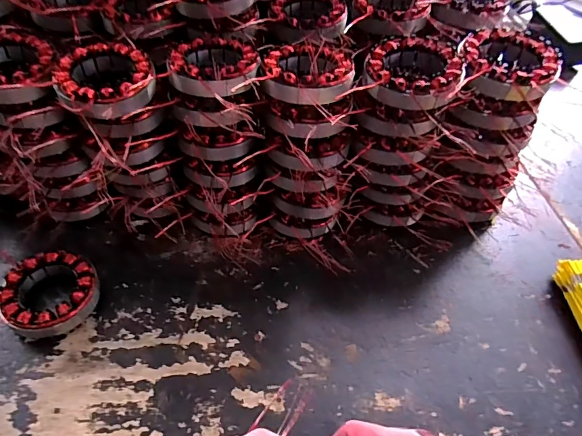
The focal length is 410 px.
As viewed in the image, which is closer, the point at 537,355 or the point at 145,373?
the point at 145,373

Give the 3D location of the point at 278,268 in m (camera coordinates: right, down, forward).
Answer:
(-0.014, 0.056, 0.451)

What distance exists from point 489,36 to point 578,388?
33.9 centimetres

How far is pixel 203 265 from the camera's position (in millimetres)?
444

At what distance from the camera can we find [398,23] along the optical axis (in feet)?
1.517

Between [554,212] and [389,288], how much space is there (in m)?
0.254

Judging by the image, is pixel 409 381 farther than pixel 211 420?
Yes

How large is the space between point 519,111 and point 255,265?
0.990 ft

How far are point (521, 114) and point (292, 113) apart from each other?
0.219 metres

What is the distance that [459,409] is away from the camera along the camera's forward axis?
0.363 meters

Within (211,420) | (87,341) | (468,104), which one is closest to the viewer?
(211,420)

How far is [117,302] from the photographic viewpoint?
1.318ft

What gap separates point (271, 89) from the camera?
1.230 feet

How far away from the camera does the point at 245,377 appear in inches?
14.33

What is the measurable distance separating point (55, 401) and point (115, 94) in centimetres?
27.0

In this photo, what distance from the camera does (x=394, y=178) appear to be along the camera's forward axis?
0.435 m

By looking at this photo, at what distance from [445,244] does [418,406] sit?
187 mm

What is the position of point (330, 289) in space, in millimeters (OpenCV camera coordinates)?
(41, 76, 436)

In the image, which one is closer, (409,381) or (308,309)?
(409,381)

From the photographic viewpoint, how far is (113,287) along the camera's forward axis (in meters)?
0.411

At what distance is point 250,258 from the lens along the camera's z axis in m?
0.454

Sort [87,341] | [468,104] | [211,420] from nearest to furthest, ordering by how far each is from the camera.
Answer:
[211,420]
[87,341]
[468,104]

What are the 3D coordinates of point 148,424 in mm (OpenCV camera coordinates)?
(-118, 171, 328)
